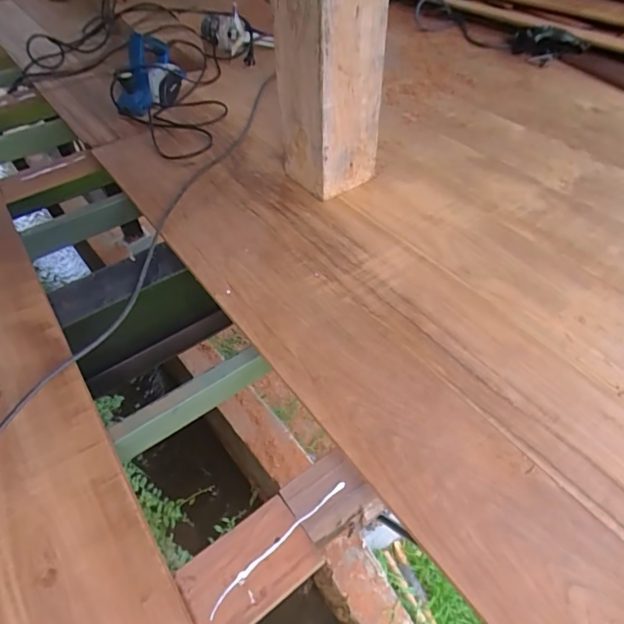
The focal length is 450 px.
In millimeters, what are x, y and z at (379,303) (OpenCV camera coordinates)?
(107, -14, 713)

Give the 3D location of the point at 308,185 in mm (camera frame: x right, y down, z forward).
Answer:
(-8, -256, 913)

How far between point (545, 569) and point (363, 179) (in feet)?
2.342

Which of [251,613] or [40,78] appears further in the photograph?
[40,78]

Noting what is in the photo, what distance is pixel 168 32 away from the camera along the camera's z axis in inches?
48.76

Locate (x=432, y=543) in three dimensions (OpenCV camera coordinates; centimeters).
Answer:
(12.9, 24.8, 48.5)

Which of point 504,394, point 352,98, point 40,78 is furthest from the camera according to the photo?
point 40,78

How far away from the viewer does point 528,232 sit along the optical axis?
2.657 feet

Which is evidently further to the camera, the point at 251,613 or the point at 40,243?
the point at 40,243

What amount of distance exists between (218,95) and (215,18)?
0.282m

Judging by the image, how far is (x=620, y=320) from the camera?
2.198 feet

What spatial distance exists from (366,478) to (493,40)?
1.324m

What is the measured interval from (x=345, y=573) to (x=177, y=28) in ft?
8.841

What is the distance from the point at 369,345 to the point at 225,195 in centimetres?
45.3

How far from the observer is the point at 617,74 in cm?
109.9

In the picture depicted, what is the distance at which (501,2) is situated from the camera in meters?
1.398

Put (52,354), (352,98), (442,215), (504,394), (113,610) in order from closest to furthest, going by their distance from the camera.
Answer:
(113,610) → (504,394) → (52,354) → (352,98) → (442,215)

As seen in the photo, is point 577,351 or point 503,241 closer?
point 577,351

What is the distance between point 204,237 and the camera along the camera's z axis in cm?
81.3

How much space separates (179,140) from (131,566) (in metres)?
0.893

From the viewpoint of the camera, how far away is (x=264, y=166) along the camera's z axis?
0.968 m

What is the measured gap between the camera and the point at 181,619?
0.451 metres

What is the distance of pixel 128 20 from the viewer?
4.418 ft
